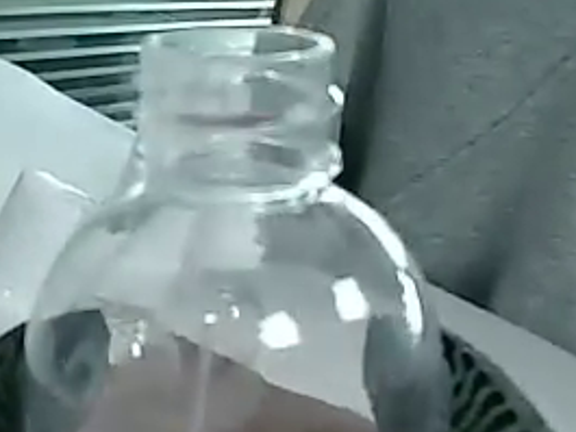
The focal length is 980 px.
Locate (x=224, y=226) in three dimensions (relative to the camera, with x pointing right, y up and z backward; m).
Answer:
(-0.006, -0.001, -0.099)

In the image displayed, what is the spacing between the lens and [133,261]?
10.0 cm

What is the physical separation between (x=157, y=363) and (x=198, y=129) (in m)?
0.024

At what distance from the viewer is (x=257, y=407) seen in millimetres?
96

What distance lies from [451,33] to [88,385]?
44.2cm

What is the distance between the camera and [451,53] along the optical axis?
516mm

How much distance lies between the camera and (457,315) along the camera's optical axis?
51.7 cm

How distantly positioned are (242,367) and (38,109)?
0.549 metres

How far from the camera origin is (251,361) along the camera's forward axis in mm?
96

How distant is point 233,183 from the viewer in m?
0.098

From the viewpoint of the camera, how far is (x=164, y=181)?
10.0 cm

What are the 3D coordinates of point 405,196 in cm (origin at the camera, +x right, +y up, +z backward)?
(6.6, 1.1, -55.4)

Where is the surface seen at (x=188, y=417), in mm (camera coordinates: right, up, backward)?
(-10, -20, -96)

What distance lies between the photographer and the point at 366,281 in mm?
103

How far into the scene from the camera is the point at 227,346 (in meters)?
0.096
